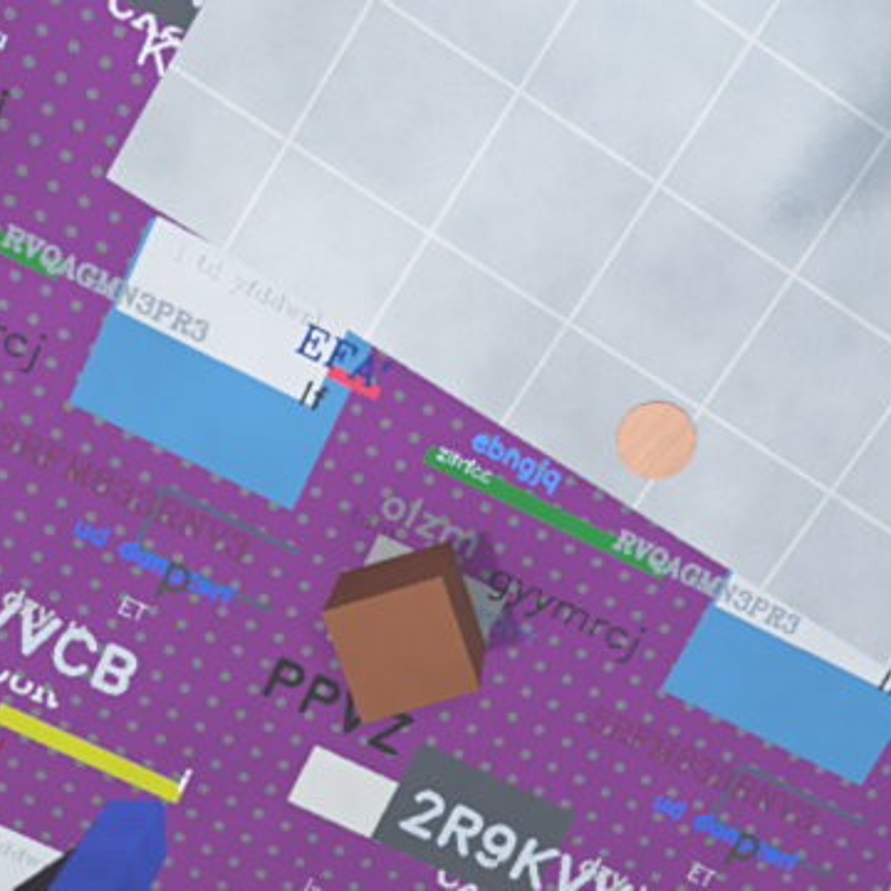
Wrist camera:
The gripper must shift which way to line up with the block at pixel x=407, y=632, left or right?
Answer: Left.
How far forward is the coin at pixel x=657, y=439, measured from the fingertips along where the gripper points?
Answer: Roughly 9.9 in.
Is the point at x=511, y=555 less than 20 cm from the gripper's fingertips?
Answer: No.
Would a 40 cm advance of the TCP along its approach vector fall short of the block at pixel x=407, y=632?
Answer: No.
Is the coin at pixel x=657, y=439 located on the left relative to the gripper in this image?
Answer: No.
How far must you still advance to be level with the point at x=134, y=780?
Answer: Roughly 10.1 in.
